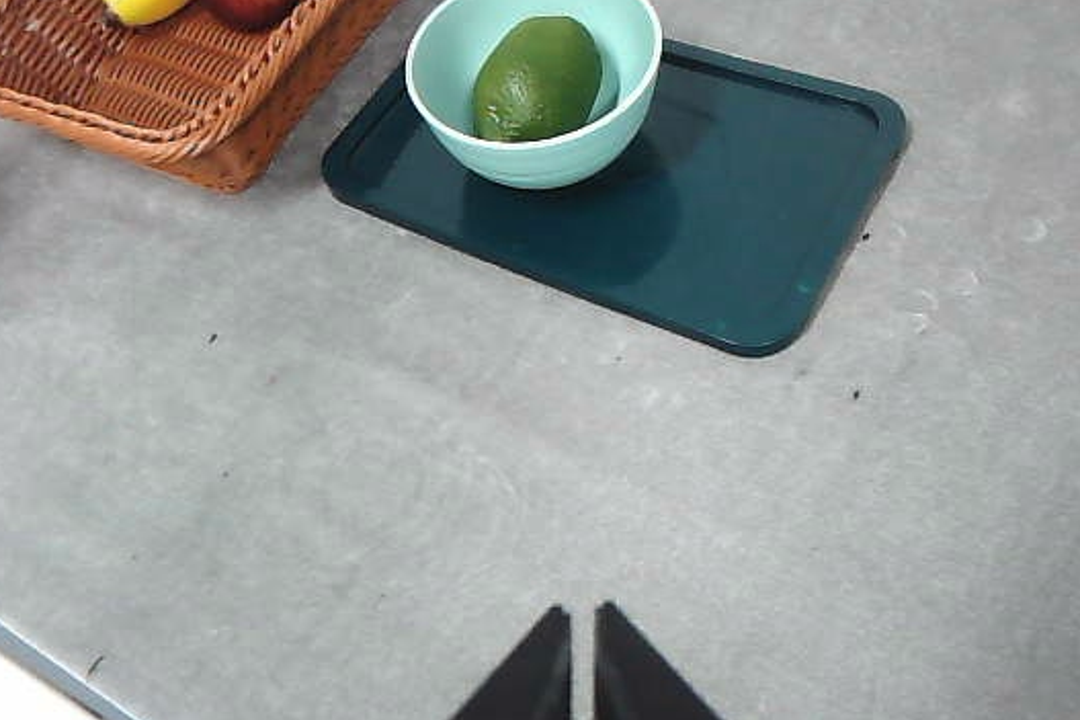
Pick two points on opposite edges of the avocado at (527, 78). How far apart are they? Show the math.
Actual size: about 6.2 cm
Opposite edges: (476, 78), (601, 78)
Apparent size = 601 - 476 = 125 px
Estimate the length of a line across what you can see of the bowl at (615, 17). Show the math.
Actual size: about 12.0 cm
Opposite edges: (405, 56), (655, 92)
Apparent size = sqrt((655 - 405)^2 + (92 - 56)^2) = 253 px
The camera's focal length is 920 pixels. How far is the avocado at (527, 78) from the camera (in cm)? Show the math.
Depth = focal length * actual size / apparent size = 920 * 6.2 / 125 = 45.6 cm
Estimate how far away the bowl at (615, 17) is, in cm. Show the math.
Depth = focal length * actual size / apparent size = 920 * 12.0 / 253 = 43.6 cm
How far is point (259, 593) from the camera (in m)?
0.380
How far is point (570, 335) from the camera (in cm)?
42.7
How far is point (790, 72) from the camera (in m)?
0.482
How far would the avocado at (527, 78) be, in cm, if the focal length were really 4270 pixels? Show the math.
Depth = focal length * actual size / apparent size = 4270 * 6.2 / 125 = 211.8 cm
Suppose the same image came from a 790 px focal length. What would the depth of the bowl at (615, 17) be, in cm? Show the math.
Depth = focal length * actual size / apparent size = 790 * 12.0 / 253 = 37.5 cm
